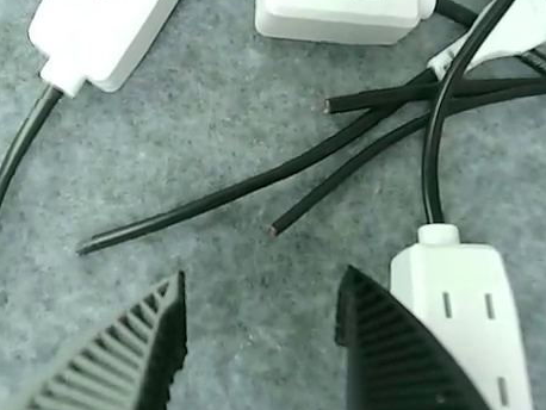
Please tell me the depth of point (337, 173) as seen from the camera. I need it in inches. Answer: ~6.5 inches.
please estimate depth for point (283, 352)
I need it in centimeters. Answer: ~17.4 centimeters.
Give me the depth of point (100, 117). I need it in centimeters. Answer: ~16.7 centimeters.
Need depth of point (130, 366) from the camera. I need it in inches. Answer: ~3.7 inches.
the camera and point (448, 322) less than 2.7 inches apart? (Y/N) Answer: N.
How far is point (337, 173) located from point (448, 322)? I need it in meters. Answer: ~0.051 meters.
